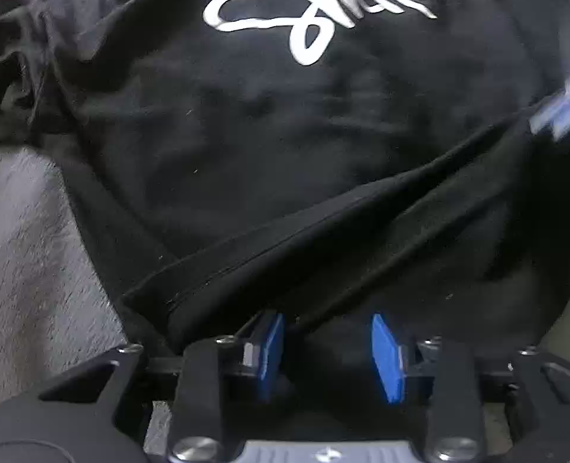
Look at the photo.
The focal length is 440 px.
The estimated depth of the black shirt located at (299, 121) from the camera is 21.0 cm.
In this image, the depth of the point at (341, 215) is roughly 18.1 cm.
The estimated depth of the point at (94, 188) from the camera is 19.3 cm.
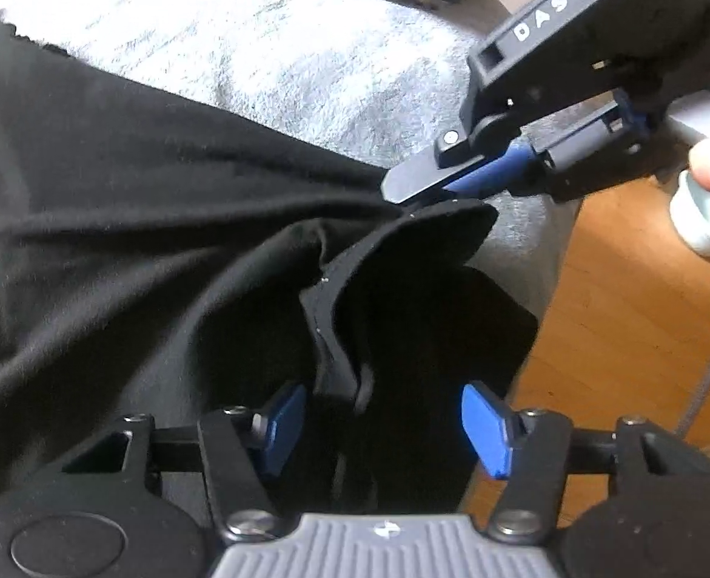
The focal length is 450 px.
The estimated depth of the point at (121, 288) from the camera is 16.6 cm.
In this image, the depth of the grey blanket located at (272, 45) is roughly 27.0 cm.
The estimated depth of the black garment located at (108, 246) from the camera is 17.3 cm.
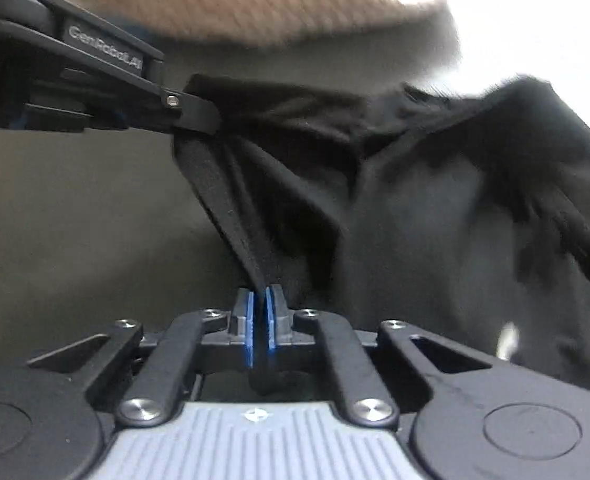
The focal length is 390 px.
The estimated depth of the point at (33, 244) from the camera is 24.5 cm.
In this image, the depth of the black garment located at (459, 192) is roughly 21.5 cm.
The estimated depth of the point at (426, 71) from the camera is 29.6 cm.
